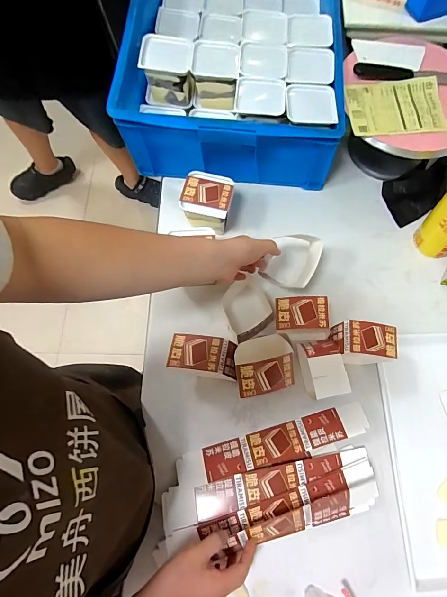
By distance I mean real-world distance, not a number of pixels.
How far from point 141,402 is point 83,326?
0.977 m

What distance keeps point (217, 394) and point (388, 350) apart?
1.057ft

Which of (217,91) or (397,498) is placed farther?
(217,91)

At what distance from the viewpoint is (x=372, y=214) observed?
2.385ft

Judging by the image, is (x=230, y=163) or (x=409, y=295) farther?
(x=230, y=163)

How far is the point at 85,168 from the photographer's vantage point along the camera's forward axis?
1.876m

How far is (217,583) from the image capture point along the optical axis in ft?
1.286

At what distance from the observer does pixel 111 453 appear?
0.362 m

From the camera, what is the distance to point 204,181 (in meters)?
0.684

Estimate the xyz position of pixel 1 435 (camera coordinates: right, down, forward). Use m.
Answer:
(-0.170, 0.110, 0.270)

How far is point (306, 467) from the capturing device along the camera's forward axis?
512 mm

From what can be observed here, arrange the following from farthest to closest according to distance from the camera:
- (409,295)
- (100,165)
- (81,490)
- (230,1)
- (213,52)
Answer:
1. (100,165)
2. (230,1)
3. (213,52)
4. (409,295)
5. (81,490)

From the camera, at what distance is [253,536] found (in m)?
0.455

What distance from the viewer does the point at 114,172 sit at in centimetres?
183.2

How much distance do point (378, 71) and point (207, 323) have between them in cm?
60.4

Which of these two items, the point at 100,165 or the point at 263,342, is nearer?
the point at 263,342

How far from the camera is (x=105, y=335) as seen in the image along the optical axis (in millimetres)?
1482

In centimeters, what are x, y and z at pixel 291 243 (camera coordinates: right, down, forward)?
(15.2, -11.1, 69.5)

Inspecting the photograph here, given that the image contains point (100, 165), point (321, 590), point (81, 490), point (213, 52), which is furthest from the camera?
point (100, 165)

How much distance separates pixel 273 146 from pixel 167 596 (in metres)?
0.746

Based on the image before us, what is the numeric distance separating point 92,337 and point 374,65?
1.331m

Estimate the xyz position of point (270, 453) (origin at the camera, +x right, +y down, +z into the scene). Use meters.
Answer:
(0.084, 0.273, 0.534)

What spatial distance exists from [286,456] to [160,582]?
25.2 centimetres
